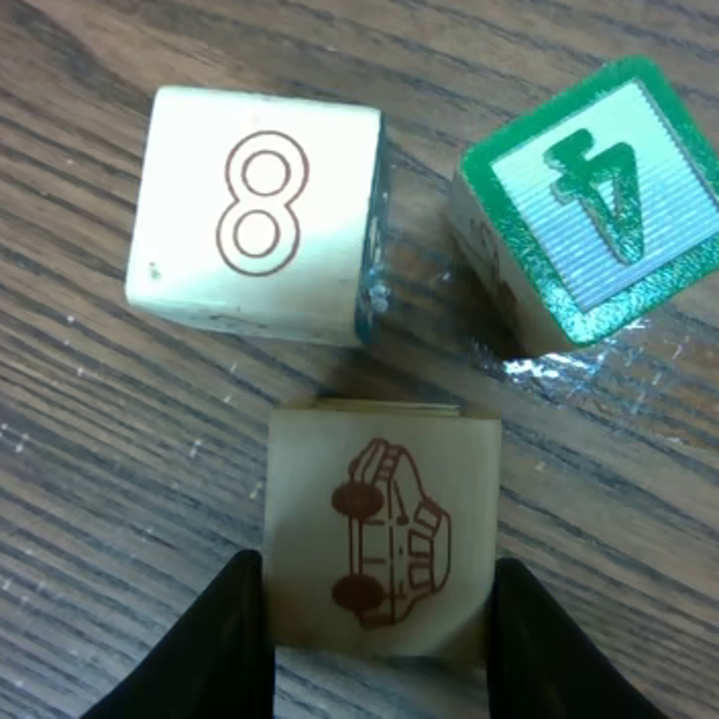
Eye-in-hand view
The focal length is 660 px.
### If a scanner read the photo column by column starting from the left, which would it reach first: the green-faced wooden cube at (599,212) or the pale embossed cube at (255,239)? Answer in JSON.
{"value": "the pale embossed cube"}

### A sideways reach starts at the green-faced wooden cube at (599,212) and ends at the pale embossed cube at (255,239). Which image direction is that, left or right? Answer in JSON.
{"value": "left"}

